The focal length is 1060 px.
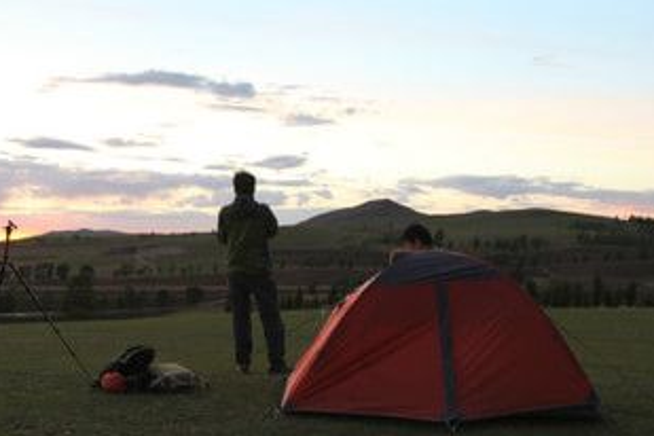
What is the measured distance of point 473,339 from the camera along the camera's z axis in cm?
1258

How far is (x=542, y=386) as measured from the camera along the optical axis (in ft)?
41.5

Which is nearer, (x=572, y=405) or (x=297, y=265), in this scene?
(x=572, y=405)

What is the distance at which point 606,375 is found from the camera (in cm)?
1666

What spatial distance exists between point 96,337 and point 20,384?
31.0 feet

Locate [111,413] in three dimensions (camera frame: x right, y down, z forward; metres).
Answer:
(-2.63, 2.39, 12.68)

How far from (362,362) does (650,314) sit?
63.5 ft

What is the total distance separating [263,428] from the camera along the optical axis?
11902 mm

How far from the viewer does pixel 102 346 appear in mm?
21904

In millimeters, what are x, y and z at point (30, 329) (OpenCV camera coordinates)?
(-7928, 2979, 27682)

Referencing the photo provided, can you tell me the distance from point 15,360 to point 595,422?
10407 mm

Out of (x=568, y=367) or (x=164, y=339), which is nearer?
(x=568, y=367)

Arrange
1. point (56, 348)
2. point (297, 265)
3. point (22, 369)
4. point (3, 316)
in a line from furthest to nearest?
point (297, 265), point (3, 316), point (56, 348), point (22, 369)

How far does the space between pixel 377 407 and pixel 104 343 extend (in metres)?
11.5

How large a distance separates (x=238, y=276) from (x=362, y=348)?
11.6 feet

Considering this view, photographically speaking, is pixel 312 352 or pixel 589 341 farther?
pixel 589 341

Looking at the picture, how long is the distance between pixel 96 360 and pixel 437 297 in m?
8.19

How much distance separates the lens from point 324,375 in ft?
41.7

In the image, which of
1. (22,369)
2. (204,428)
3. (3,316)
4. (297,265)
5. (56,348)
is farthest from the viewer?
(297,265)

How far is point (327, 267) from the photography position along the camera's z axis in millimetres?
75683

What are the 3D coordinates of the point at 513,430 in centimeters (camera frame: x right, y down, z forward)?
(207, 239, 1204)

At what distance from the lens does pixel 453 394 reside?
12148 millimetres

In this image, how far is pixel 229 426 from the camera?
39.2ft
